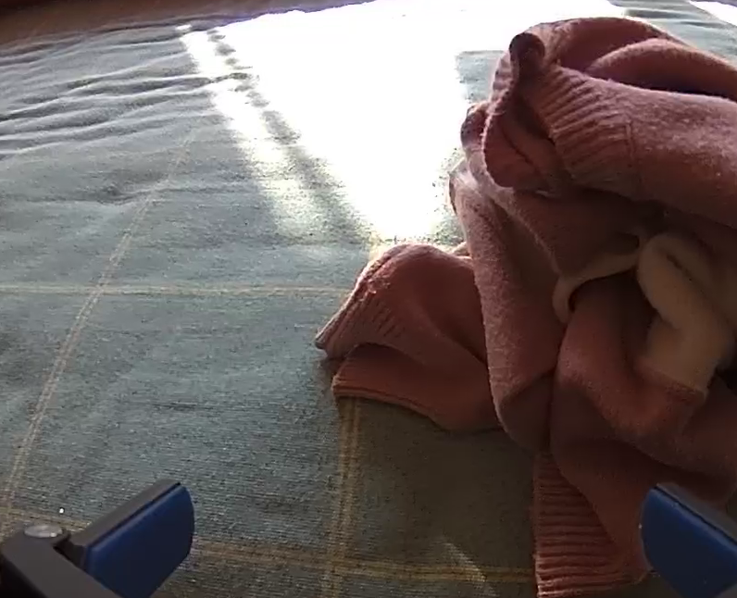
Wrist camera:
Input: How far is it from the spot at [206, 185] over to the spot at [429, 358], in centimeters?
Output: ~22.9cm
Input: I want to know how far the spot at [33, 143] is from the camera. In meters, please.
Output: ~0.532m
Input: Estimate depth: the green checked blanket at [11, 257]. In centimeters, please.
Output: ~41.7cm
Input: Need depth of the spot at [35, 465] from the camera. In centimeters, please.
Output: ~29.8cm
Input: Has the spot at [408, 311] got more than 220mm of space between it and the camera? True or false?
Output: True
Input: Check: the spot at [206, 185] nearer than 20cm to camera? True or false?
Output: False
